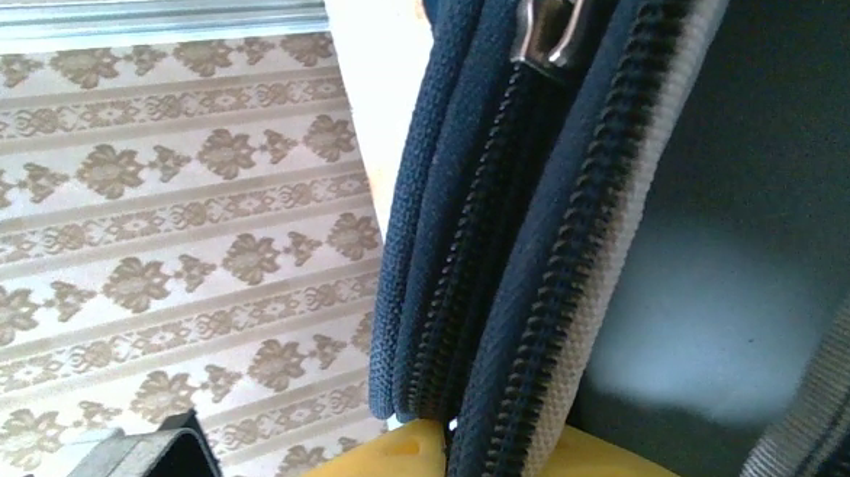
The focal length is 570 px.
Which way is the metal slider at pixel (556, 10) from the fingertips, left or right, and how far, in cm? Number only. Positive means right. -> 1.0
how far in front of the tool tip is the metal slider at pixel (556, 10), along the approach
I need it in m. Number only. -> 0.009
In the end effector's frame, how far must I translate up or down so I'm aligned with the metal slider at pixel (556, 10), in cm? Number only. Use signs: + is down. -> -6.6
